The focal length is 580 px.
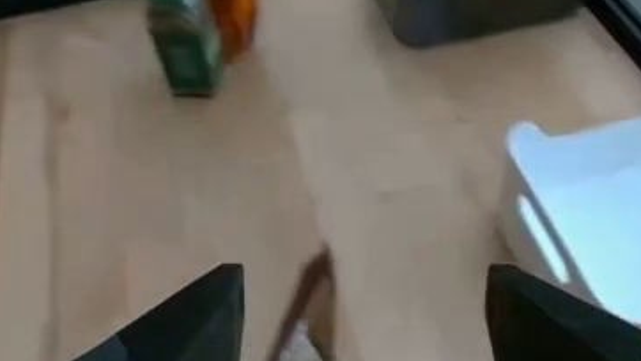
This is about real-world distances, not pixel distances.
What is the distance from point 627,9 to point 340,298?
0.365 metres

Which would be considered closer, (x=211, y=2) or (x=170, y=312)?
(x=170, y=312)

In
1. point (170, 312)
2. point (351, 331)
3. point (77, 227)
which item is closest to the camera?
point (170, 312)

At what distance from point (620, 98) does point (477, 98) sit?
0.379ft

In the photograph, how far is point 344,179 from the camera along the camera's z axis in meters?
0.434

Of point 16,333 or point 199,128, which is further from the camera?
point 199,128

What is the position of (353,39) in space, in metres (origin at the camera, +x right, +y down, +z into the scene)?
(0.030, -0.128, 0.526)

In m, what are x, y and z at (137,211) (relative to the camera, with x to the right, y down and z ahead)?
(-0.137, 0.023, 0.425)

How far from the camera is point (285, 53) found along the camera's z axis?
20.43 inches

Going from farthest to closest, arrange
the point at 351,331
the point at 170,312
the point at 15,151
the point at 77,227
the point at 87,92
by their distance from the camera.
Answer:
the point at 87,92 → the point at 15,151 → the point at 77,227 → the point at 351,331 → the point at 170,312

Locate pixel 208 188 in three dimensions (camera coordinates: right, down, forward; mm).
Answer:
(-85, 6, 435)

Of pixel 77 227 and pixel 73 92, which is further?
pixel 73 92

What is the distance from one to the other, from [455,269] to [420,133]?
121mm

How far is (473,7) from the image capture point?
1.592 feet

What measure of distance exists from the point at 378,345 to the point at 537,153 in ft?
0.530

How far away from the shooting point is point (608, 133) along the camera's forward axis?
1.255 ft

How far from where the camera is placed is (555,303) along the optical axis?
3.39 inches

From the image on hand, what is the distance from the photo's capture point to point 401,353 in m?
0.355

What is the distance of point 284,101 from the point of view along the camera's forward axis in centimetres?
48.5

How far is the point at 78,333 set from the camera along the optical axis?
0.371 meters

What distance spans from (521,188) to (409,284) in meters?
0.097

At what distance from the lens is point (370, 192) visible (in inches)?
16.78

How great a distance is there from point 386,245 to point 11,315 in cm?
25.9
